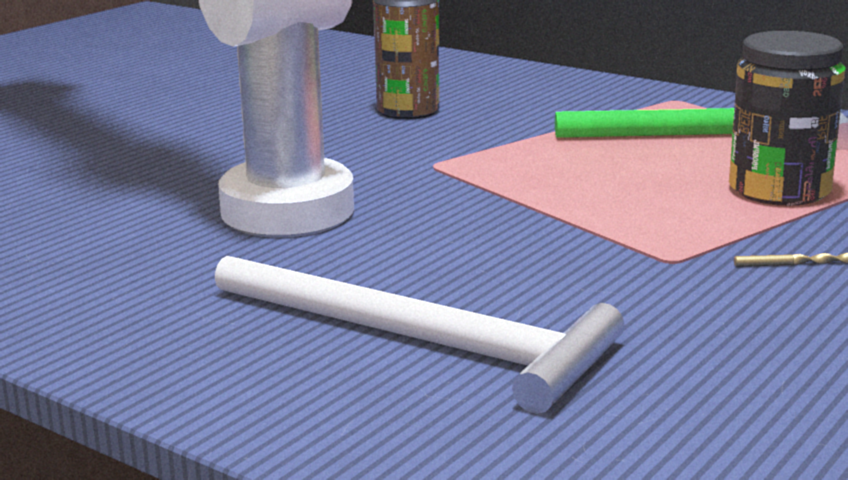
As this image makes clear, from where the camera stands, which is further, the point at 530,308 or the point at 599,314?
the point at 530,308

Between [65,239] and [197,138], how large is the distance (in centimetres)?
27.1

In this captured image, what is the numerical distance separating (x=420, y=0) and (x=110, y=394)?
24.50 inches

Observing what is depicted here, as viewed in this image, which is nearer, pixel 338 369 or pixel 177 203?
pixel 338 369

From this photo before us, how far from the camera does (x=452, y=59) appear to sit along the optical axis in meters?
1.562

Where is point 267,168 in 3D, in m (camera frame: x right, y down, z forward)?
(-0.125, -0.057, 1.040)

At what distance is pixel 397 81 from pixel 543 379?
2.015 feet

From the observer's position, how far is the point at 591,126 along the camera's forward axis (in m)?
1.243

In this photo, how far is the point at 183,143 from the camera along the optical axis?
1.273 meters

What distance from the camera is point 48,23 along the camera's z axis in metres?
1.782

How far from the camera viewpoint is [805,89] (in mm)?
1034

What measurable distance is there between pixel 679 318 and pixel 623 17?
840mm

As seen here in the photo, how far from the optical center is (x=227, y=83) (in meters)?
1.478

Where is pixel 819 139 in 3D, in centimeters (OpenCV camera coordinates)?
(32.1, -8.2, 105.4)

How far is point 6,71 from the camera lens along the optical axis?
1.545 m

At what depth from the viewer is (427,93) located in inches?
52.24

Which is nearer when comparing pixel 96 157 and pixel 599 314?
pixel 599 314
